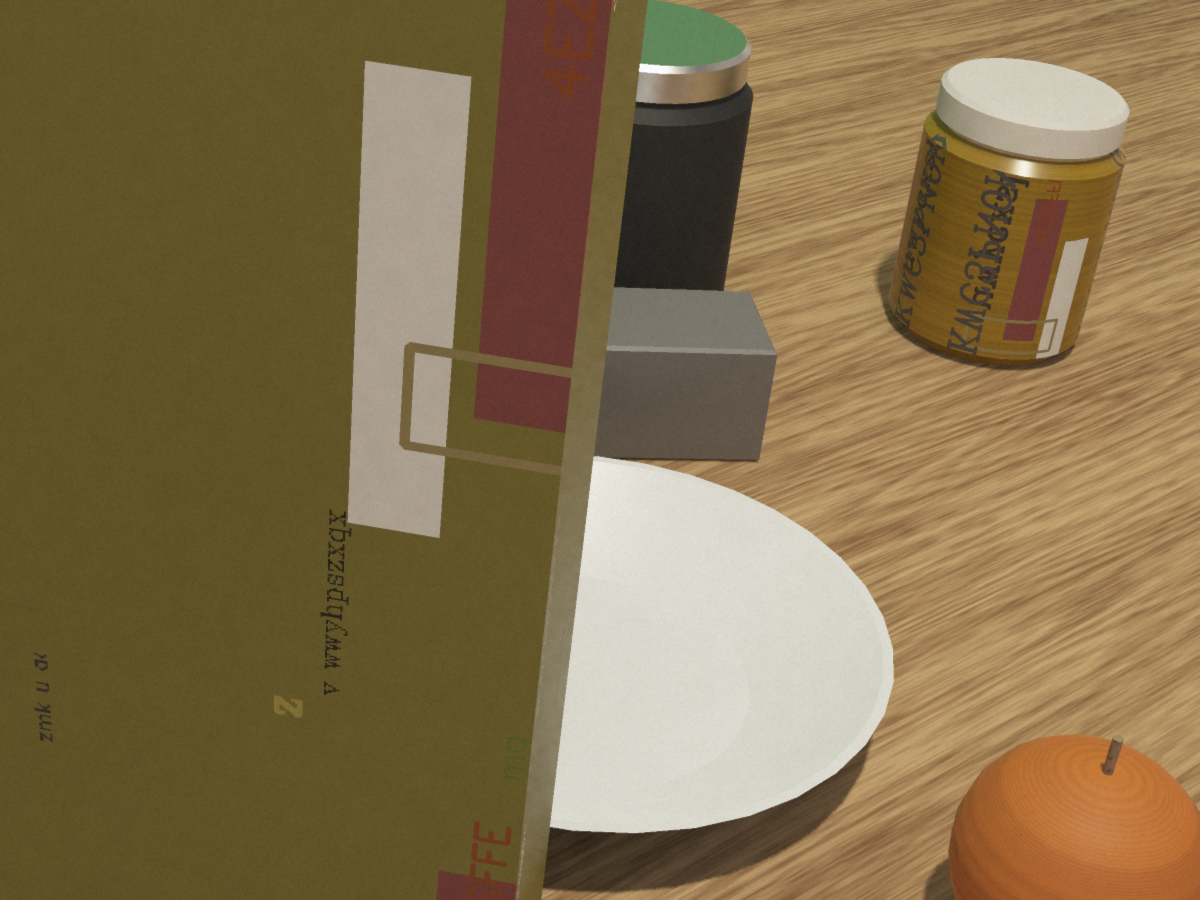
The distance between the lens and the jar at (1008, 210) is 0.682 m.
When the point at (1182, 632) and the point at (464, 714) are compared by distance to the camera, the closer is the point at (464, 714).
Of the point at (906, 152) and the point at (642, 426), the lower depth value goes to the point at (642, 426).
The image puts the point at (896, 645) at a depth of 0.558 m.
The actual distance between the point at (464, 714) and the jar at (1008, 210) is close to 0.412 m.
Of the two, the point at (881, 579) and the point at (989, 841), the farther is the point at (881, 579).
